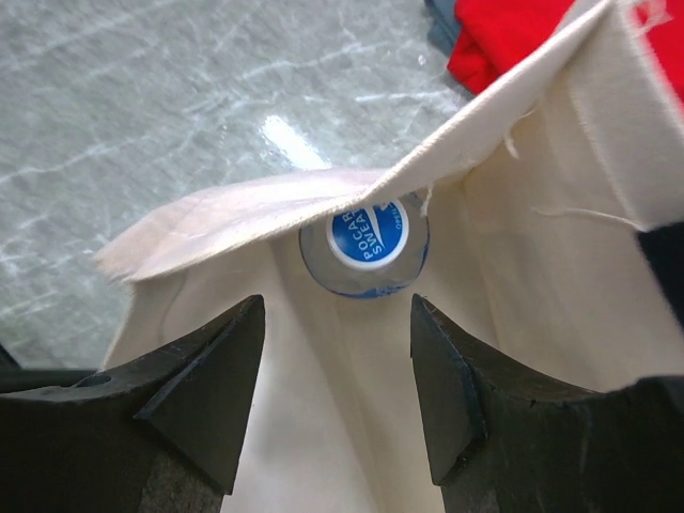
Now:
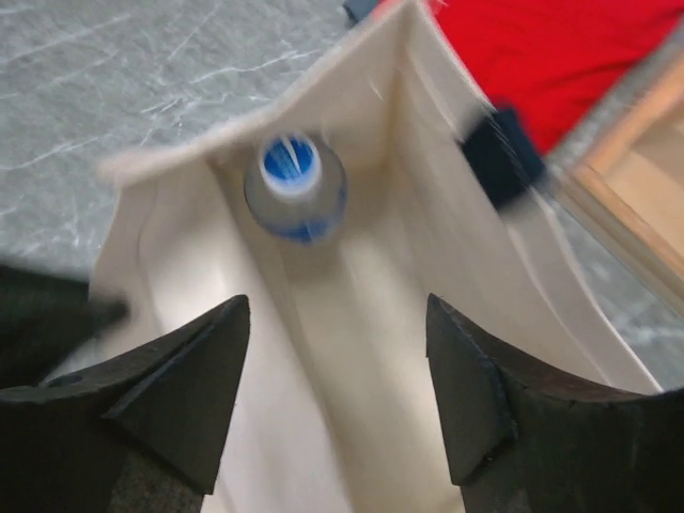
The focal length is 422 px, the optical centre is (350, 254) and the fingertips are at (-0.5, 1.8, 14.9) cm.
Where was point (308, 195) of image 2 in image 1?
[386, 263]
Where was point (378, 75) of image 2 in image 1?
[515, 119]
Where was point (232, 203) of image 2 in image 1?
[282, 262]
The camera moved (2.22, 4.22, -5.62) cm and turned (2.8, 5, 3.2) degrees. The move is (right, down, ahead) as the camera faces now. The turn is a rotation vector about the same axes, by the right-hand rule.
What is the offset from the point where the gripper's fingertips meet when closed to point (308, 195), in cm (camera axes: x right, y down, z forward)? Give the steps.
Same point in image 1: (386, 263)
Lens distortion: small
Without the rotation = (386, 263) rotated by (-2.8, -5, -3.2) degrees = (350, 283)
Disparity in y = 283 - 195 = 88 px
Pixels from centre = 283 - 254 = 29 px
Depth = (focal length * move down - pixels from centre * move ahead) / disparity = (422 * 4.22 - 29 * (-5.62)) / 88 = (1780.84 - (-162.98)) / 88 = 1943.82 / 88 = 22.1 cm
Right of the camera = (x - centre x) * depth / focal length = (308 - 350) * 22.1 / 422 = -2.2 cm
Down from the camera = (y - centre y) * depth / focal length = (195 - 254) * 22.1 / 422 = -3.1 cm
Offset = (right, down, depth) - fingertips = (-2.2, -3.1, 22.1) - (-0.5, 1.8, 14.9) = (-1.7, -4.9, 7.2) cm
Is that point where the fingertips would close? no
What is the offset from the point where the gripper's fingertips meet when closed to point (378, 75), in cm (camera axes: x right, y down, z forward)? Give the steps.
Same point in image 1: (515, 119)
Lens distortion: small
Without the rotation = (515, 119) rotated by (-2.8, -5, -3.2) degrees = (465, 137)
Disparity in x = 465 - 378 = 87 px
Pixels from centre = 465 - 350 = 115 px
Depth = (focal length * move right - pixels from centre * move ahead) / disparity = (422 * 2.22 - 115 * (-5.62)) / 87 = (936.84 - (-646.3)) / 87 = 1583.14 / 87 = 18.2 cm
Right of the camera = (x - centre x) * depth / focal length = (378 - 350) * 18.2 / 422 = 1.2 cm
Down from the camera = (y - centre y) * depth / focal length = (75 - 254) * 18.2 / 422 = -7.7 cm
Offset = (right, down, depth) - fingertips = (1.2, -7.7, 18.2) - (-0.5, 1.8, 14.9) = (1.7, -9.5, 3.3) cm
Is that point where the fingertips would close? no
